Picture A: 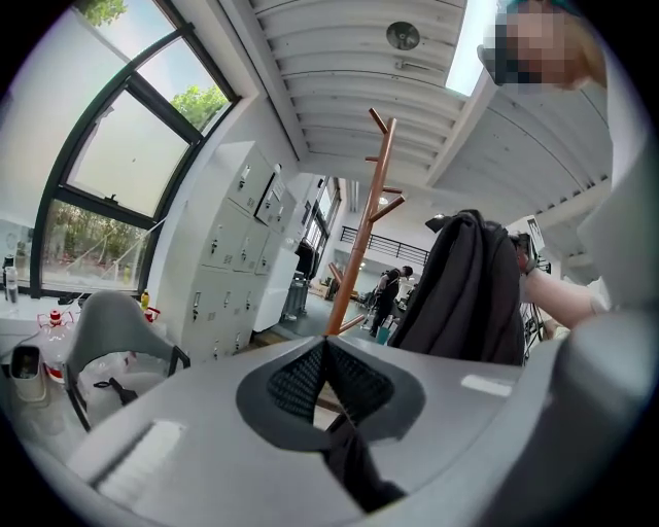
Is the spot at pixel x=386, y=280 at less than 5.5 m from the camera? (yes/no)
Yes
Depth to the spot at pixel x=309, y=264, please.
3.53 m
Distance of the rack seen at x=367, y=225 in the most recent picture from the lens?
0.37 m
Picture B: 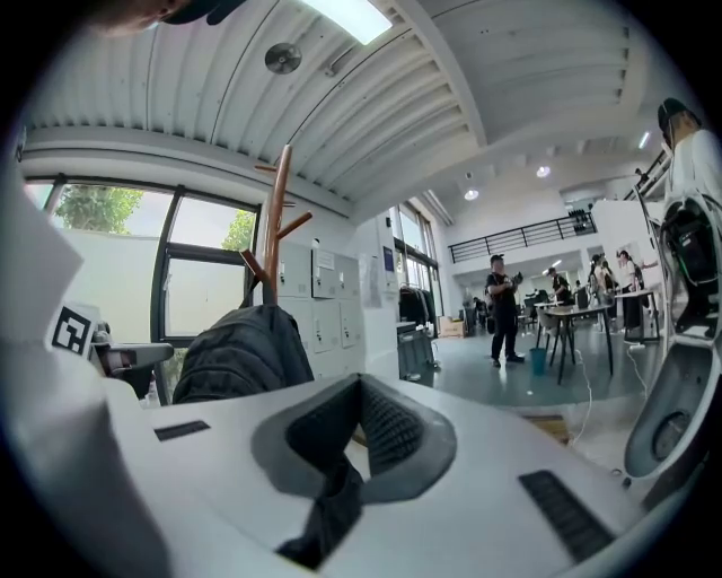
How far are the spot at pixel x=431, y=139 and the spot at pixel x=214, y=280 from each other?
2.62 m
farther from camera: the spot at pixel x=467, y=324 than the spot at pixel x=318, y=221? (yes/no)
Yes
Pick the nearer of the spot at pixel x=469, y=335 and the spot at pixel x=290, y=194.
The spot at pixel x=290, y=194
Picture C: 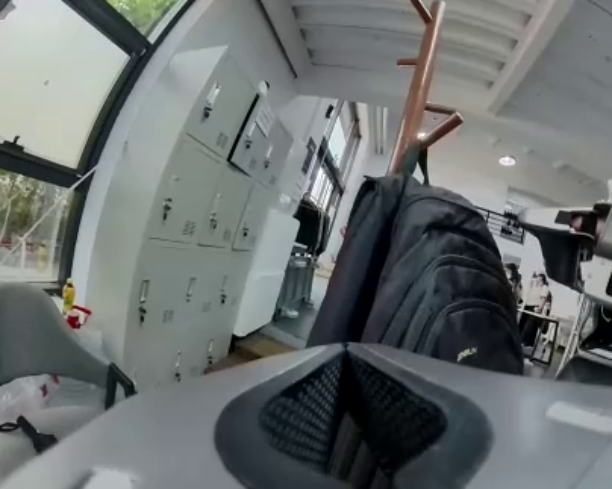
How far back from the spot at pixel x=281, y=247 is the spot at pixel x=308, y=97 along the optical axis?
0.43 m
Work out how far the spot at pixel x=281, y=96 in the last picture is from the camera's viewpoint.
1.99 m
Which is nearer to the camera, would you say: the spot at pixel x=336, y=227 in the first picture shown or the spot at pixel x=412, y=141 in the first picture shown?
The spot at pixel x=412, y=141 in the first picture shown
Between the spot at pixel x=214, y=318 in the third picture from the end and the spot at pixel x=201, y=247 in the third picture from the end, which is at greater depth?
The spot at pixel x=214, y=318 in the third picture from the end
